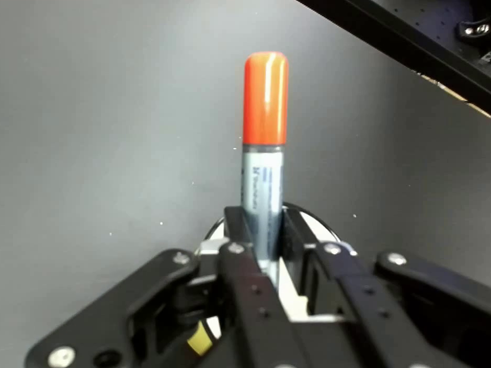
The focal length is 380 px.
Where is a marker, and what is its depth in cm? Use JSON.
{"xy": [266, 67], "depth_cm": 15.4}
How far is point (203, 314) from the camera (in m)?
0.124
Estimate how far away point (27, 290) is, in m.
0.251
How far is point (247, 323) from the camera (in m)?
0.085
